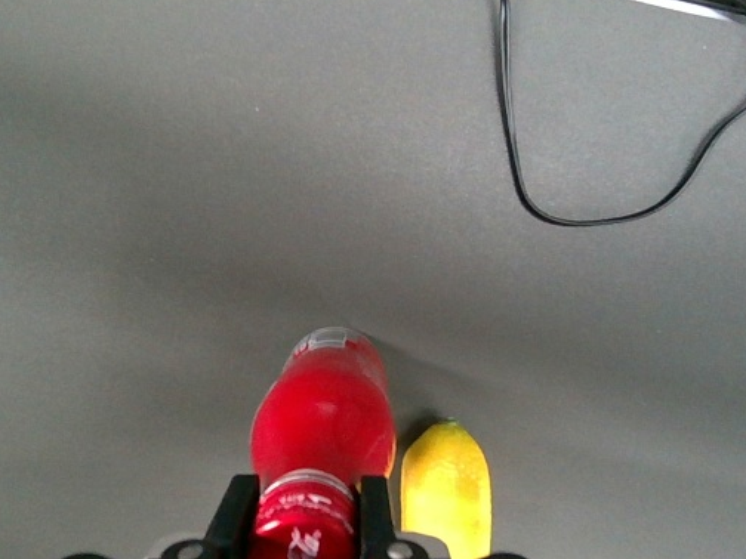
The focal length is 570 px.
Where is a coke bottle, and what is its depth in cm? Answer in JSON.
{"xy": [318, 431], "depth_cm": 16.2}
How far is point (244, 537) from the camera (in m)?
0.130
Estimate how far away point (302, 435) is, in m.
0.161
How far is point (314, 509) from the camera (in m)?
0.127
